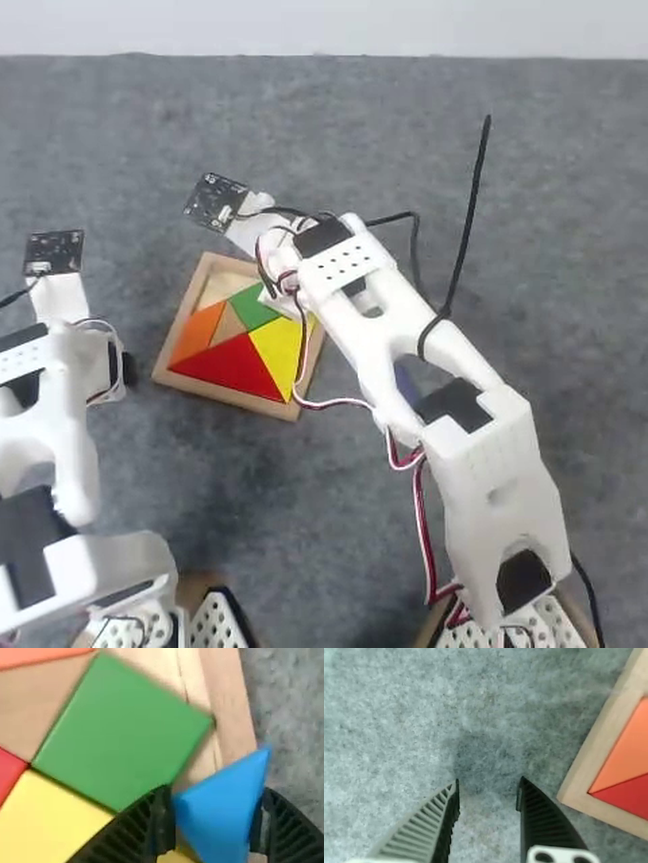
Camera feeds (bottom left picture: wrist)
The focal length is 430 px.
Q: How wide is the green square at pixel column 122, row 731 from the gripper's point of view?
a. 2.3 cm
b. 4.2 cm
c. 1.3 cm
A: b
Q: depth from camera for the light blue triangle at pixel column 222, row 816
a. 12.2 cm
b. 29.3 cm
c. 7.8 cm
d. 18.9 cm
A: a
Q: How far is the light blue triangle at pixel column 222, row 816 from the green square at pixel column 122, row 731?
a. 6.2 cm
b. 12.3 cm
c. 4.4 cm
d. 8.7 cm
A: c
